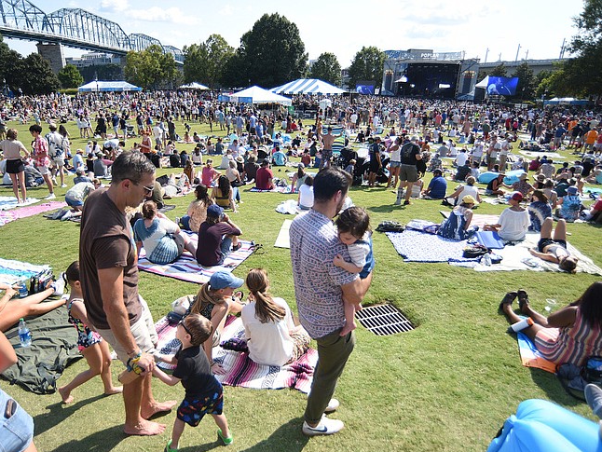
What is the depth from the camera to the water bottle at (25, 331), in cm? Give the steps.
Edges: (21, 318), (27, 347)
Actual span parallel to the image plane ≈ 36.1 cm
Apparent span = √((27 - 21)² + (347 - 318)²) = 30 px
Focal length ≈ 370 px
Depth = focal length × actual span / apparent span = 370 × 36.1 / 30 = 445.2 cm
